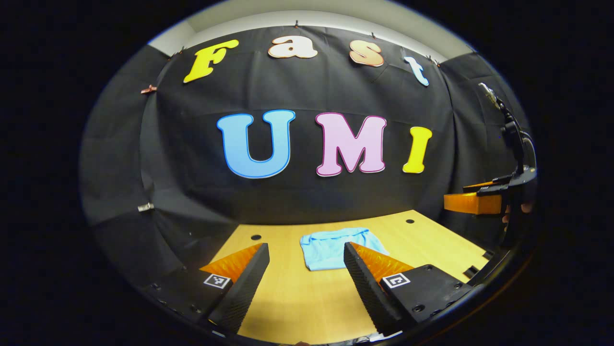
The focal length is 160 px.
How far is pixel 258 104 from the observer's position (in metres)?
0.561

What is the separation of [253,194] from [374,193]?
60.0 centimetres

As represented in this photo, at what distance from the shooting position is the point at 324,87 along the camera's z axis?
0.569m

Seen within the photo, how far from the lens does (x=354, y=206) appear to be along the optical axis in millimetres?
765

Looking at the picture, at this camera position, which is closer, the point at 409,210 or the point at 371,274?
the point at 371,274

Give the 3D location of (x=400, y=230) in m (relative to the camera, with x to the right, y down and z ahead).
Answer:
(0.452, 0.308, 0.632)

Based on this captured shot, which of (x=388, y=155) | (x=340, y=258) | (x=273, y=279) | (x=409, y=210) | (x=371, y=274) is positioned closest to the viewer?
(x=371, y=274)

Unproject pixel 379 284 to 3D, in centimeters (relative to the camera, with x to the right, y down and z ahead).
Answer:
(4.4, 7.7, 6.6)

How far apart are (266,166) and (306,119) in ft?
0.910

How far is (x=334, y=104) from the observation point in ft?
1.956

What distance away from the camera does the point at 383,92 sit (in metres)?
0.584

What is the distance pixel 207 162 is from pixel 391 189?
0.928 metres

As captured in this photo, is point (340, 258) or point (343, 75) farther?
point (343, 75)

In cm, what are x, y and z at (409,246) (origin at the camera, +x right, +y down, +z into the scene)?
(42.4, 33.8, 49.5)

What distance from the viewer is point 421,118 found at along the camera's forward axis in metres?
0.628

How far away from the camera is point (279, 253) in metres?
0.543

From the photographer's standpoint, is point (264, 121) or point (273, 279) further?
point (264, 121)

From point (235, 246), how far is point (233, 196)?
26.6cm

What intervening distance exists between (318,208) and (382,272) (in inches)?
26.66

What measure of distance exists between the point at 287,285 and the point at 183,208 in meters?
0.672

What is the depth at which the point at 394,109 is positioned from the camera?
61.3 cm

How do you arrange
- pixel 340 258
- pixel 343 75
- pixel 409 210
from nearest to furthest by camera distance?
pixel 340 258 → pixel 343 75 → pixel 409 210

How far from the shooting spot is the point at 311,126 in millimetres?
615
